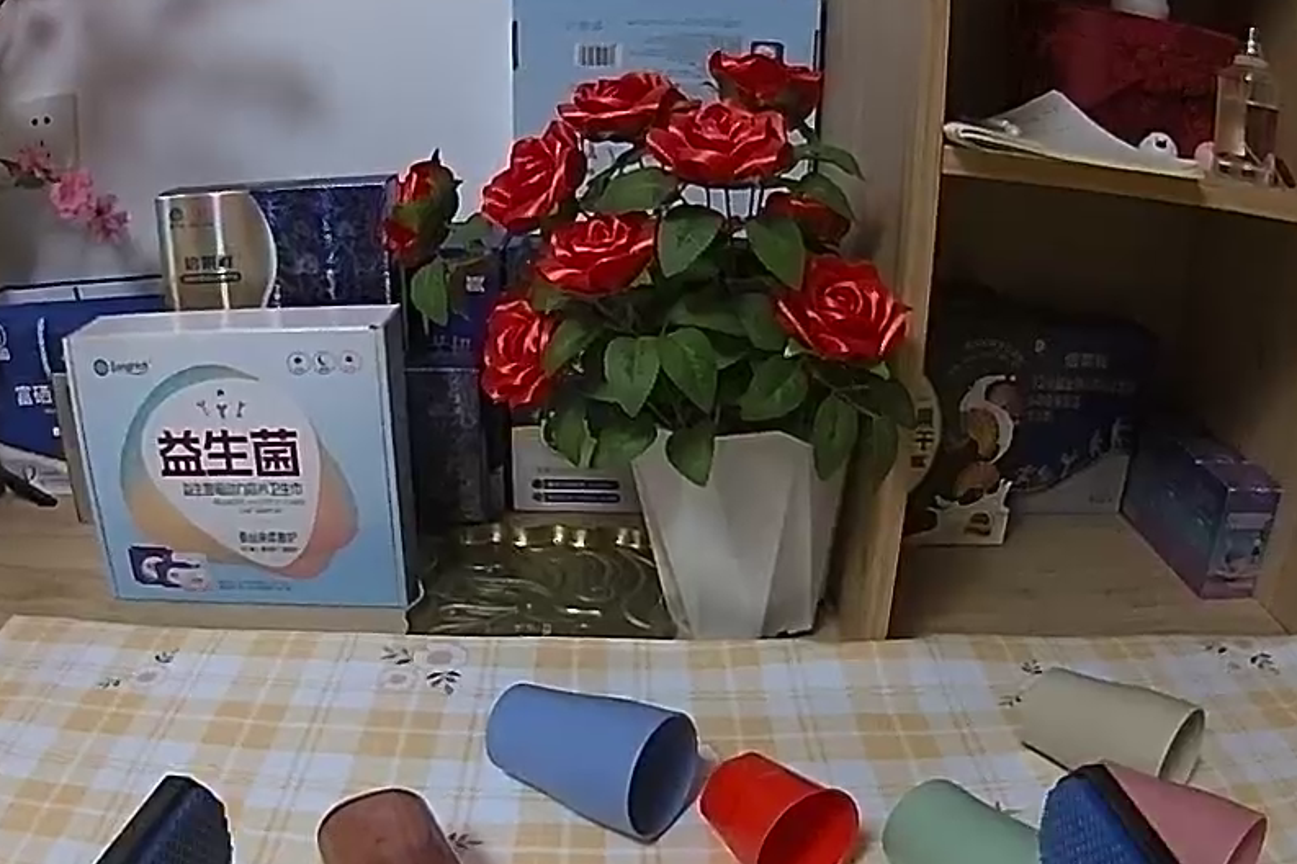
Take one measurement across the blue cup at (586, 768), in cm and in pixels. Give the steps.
True size ~ 6.8 cm
Edge pixels: (568, 811), (617, 695)
Apparent size = sqrt((617 - 568)**2 + (811 - 695)**2) = 126 px
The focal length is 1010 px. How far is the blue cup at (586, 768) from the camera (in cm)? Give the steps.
Distance from the camera = focal length * true size / apparent size = 1010 * 6.8 / 126 = 54.5 cm
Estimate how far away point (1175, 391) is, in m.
0.969
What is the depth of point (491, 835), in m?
0.526
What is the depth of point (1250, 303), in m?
0.817
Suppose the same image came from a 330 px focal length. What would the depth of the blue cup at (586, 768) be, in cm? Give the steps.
Distance from the camera = focal length * true size / apparent size = 330 * 6.8 / 126 = 17.8 cm
